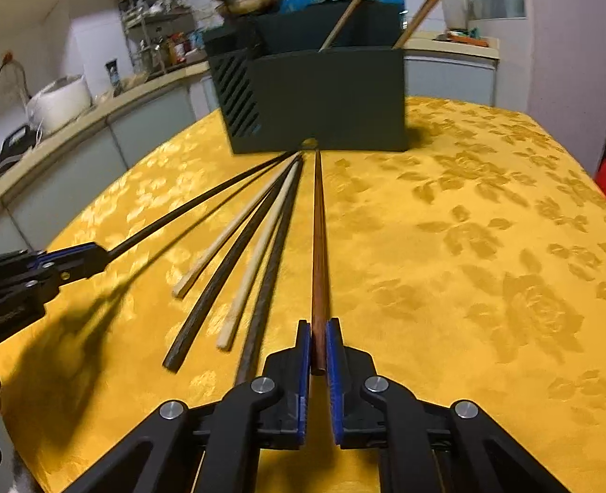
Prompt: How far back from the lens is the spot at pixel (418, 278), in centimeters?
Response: About 16.0 cm.

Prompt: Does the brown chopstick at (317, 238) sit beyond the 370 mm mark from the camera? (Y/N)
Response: N.

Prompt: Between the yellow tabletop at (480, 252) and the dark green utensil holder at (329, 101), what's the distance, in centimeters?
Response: About 20.3 cm.

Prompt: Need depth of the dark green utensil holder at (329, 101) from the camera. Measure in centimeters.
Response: About 26.8 cm.

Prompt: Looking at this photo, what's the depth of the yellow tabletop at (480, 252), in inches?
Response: About 6.5 in.

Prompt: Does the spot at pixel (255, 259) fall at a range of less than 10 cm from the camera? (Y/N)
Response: N.

